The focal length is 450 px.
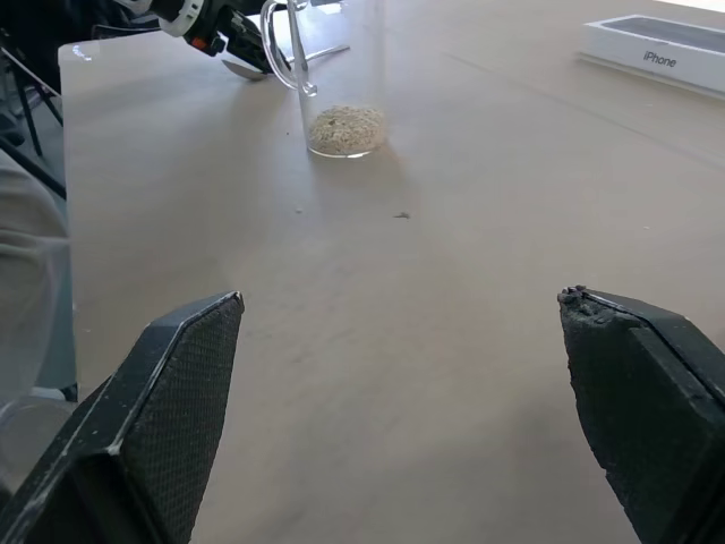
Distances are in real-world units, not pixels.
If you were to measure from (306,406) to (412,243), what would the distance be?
11.1cm

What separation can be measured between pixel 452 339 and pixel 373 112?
204 millimetres

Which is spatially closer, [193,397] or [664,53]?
[193,397]

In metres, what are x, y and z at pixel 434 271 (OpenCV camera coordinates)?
(0.039, 0.000, 0.222)

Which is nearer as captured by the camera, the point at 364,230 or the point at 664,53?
the point at 364,230

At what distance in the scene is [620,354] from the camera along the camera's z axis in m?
0.075

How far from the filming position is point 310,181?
0.297 meters

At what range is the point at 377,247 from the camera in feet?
0.785

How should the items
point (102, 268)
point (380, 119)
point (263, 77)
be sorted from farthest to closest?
point (263, 77) > point (380, 119) > point (102, 268)

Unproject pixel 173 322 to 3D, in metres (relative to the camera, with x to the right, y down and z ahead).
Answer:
(-0.031, 0.009, 0.077)

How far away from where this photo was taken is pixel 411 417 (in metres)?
0.158

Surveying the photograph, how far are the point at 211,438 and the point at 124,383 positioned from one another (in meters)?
0.022

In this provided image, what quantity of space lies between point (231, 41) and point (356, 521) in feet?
1.455

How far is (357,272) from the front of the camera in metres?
0.226

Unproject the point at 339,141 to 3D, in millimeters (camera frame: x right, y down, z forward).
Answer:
(-12, -93, 319)

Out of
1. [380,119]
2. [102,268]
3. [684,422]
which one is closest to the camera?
[684,422]

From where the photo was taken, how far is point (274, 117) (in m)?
0.385

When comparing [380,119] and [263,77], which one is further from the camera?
[263,77]

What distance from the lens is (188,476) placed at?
2.73 inches

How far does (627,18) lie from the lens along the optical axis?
0.452 m

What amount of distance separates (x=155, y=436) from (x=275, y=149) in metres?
0.299

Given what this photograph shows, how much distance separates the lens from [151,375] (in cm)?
6.4
